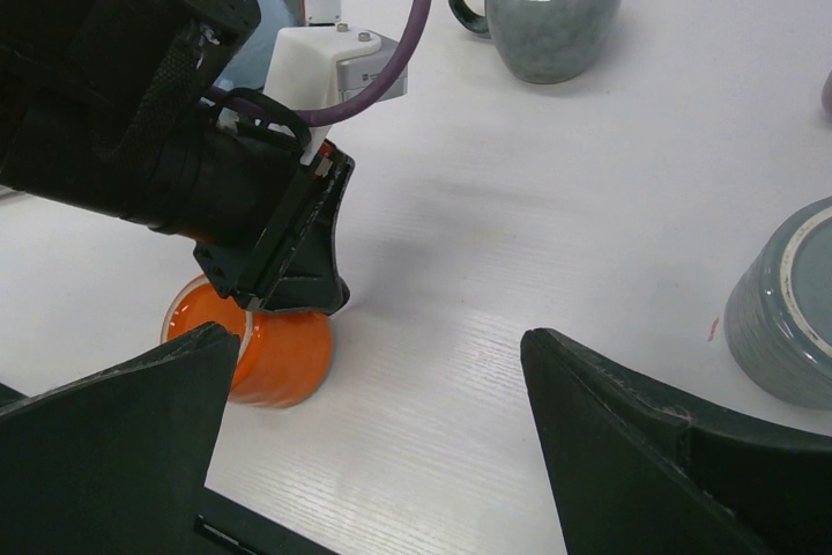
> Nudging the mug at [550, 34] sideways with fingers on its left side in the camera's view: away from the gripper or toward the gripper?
away from the gripper
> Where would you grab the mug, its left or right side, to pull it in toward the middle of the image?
left
